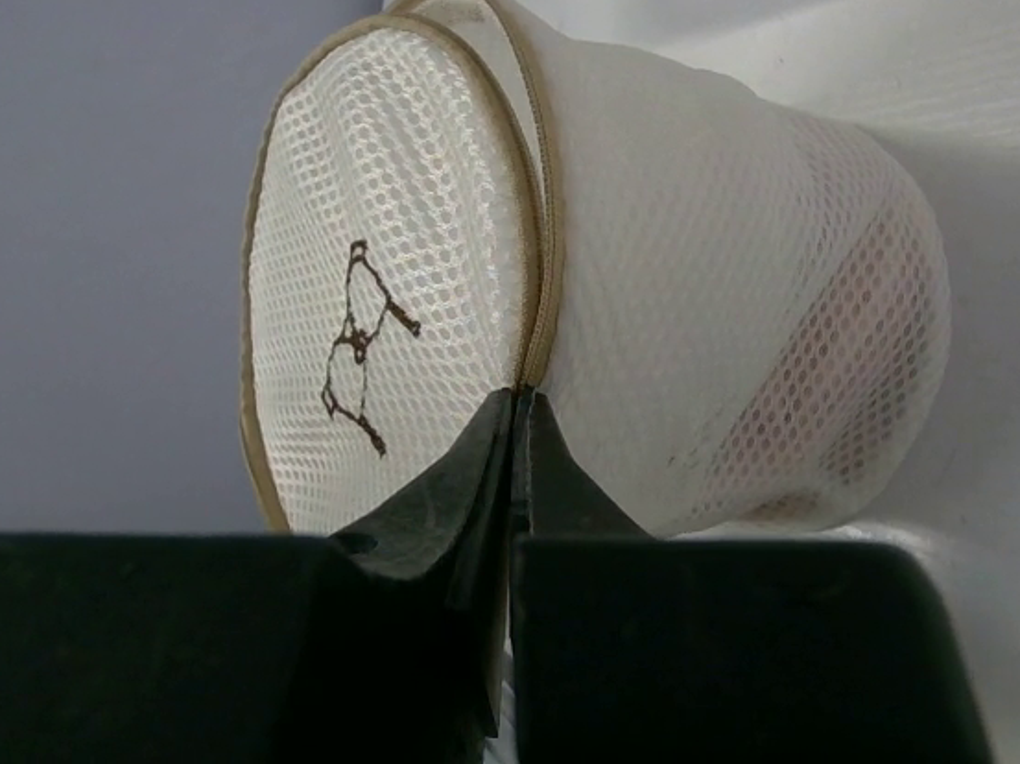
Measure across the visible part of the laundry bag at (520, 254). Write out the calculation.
True size ~ 21.5 cm
Edge pixels: (244, 253), (943, 257)
Size in the image = sqrt((943 - 244)**2 + (257 - 253)**2) = 699 px
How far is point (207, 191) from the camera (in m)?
0.723
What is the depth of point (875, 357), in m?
0.203
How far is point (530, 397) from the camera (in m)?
0.138
